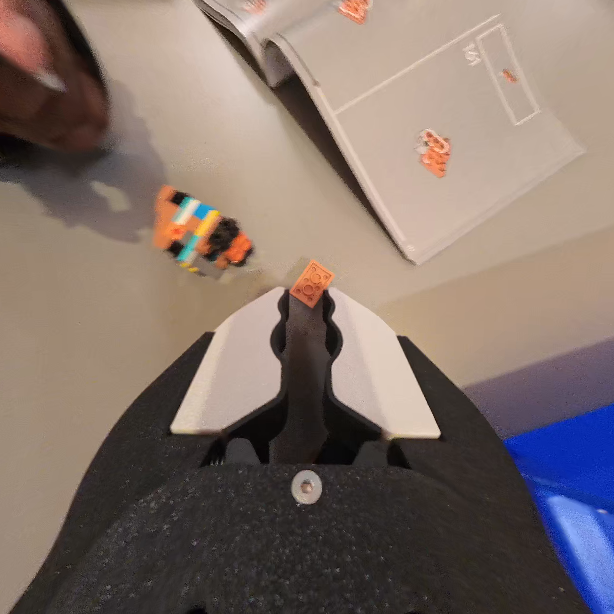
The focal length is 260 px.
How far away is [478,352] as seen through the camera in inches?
5.71

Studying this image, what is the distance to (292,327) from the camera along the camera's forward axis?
15.7cm

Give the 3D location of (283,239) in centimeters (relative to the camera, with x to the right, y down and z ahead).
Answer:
(-1.5, -4.4, 16.8)

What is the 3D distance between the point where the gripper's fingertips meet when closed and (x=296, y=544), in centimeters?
11.2

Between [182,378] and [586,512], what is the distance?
133 mm

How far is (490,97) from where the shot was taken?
6.17 inches

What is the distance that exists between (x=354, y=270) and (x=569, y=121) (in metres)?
0.168

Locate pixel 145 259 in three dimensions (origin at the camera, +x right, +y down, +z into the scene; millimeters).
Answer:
(-110, -32, 174)

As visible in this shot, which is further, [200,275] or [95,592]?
[200,275]

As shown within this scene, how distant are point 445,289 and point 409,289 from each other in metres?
0.020

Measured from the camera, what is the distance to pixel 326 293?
122 mm

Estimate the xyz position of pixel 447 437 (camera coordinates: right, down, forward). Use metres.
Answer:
(0.034, 0.032, 0.063)

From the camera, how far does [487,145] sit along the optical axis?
158mm

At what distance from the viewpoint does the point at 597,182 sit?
0.512 ft

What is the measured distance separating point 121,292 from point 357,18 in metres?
0.218

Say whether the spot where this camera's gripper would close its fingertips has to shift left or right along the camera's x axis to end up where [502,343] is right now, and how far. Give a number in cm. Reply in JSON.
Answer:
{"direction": "right", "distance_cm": 11.0}

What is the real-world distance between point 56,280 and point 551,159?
13.07 inches

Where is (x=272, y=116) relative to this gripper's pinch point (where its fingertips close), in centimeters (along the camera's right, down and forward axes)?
(-2.4, -12.8, 4.0)

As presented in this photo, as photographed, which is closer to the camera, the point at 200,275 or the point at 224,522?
the point at 224,522

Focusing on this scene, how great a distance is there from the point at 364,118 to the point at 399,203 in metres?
0.052

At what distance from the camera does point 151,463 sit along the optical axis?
0.057m

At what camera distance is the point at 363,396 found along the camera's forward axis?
0.073 meters

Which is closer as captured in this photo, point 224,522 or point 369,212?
point 224,522

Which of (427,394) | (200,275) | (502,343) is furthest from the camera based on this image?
(200,275)

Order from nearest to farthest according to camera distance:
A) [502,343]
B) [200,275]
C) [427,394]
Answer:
1. [427,394]
2. [502,343]
3. [200,275]

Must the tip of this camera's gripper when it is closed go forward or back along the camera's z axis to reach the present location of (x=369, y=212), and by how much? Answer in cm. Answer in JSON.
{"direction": "forward", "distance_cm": 2.2}

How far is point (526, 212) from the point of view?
0.157 metres
